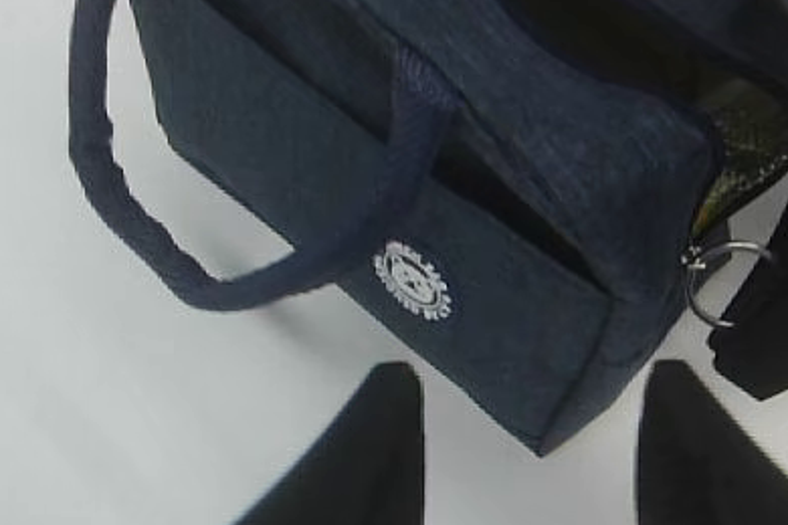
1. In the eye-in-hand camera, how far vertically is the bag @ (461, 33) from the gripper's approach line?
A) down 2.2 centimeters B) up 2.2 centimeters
B
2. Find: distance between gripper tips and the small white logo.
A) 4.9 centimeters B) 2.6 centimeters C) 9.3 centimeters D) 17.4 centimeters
D
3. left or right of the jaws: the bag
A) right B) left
B
